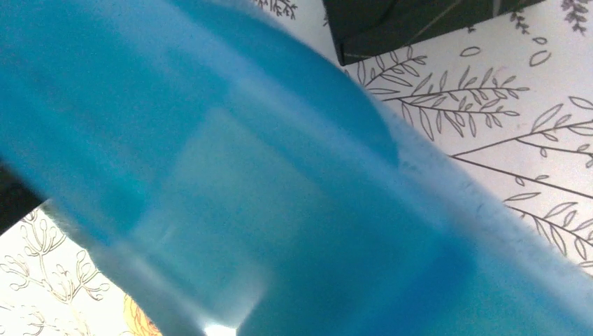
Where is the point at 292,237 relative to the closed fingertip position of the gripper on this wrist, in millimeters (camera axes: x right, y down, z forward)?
(-3, -16, -16)

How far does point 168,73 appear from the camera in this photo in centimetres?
8.5

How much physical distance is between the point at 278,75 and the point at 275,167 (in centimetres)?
2.6

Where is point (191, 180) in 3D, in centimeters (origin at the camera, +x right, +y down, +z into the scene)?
(-3.0, 0.3, 8.4)

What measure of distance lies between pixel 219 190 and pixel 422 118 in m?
0.061

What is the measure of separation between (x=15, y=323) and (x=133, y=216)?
108 mm

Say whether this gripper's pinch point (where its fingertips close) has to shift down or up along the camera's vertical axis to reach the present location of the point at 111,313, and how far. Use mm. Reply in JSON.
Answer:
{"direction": "down", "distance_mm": 24}

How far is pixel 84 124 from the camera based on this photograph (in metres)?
0.085

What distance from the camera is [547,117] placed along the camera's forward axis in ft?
0.261

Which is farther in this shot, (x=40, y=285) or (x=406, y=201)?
(x=40, y=285)

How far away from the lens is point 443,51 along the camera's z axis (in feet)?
0.271

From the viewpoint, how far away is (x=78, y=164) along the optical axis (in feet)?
0.272

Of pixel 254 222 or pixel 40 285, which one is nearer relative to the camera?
pixel 254 222

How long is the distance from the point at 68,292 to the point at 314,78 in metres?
0.132

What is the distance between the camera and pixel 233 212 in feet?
0.271

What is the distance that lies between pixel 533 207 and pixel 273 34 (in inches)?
3.52

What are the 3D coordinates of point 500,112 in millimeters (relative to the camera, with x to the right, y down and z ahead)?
(56, -16, 82)

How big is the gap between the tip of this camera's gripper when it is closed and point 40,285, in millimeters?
117

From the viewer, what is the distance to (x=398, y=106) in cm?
8.7

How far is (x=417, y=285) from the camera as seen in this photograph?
2.88 inches

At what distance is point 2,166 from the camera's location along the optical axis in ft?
0.229

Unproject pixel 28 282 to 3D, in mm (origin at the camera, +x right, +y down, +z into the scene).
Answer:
(-116, 48, 128)

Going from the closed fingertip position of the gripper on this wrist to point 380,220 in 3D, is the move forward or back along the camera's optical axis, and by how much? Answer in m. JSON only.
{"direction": "back", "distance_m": 0.018}

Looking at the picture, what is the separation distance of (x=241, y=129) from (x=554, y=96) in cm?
8.4
